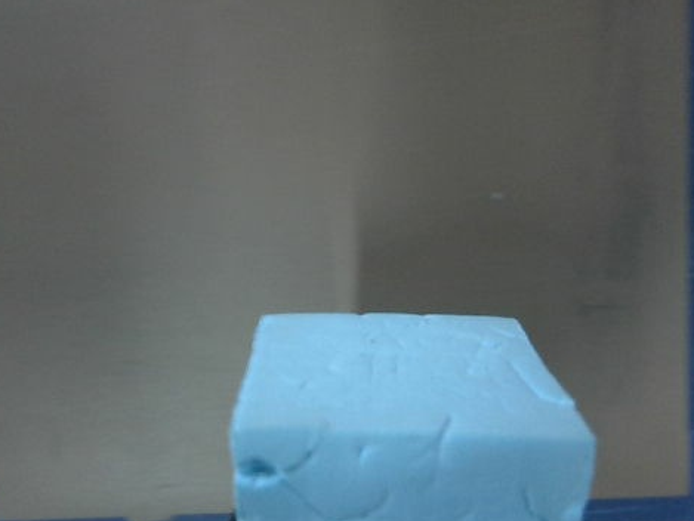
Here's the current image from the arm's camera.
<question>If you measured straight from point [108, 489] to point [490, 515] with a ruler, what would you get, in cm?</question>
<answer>about 15.4 centimetres</answer>
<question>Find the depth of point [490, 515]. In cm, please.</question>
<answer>about 11.8 centimetres</answer>
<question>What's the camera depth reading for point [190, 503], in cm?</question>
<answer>about 22.6 centimetres</answer>
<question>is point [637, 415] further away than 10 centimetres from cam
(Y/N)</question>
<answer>Y</answer>
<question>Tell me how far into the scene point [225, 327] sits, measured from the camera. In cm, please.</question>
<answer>about 21.6 centimetres</answer>
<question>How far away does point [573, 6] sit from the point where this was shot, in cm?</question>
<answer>about 19.7 centimetres</answer>
